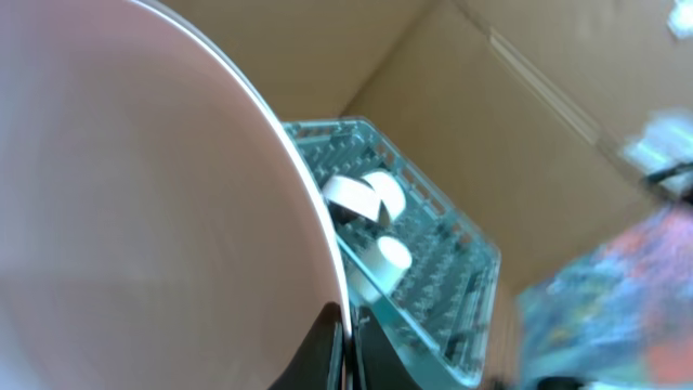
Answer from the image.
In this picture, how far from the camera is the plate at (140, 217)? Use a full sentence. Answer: The z-distance from the camera to the plate at (140, 217) is 115mm.
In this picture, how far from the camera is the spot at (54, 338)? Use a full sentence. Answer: The z-distance from the camera to the spot at (54, 338) is 120mm.
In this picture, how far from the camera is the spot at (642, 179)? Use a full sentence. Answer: The z-distance from the camera to the spot at (642, 179) is 804mm.
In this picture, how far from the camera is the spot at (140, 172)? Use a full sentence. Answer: The z-distance from the camera to the spot at (140, 172) is 113mm.
